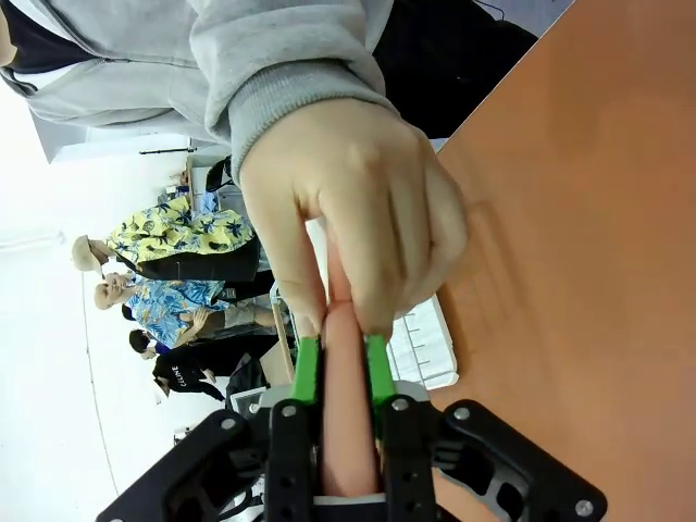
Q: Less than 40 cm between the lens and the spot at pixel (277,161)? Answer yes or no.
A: yes
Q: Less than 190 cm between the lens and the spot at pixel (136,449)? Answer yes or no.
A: no
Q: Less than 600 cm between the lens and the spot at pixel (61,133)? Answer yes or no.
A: yes
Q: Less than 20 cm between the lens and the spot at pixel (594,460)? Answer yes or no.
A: no
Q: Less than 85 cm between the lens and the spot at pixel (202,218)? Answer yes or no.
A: no
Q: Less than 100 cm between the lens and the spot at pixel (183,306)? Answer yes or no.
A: no
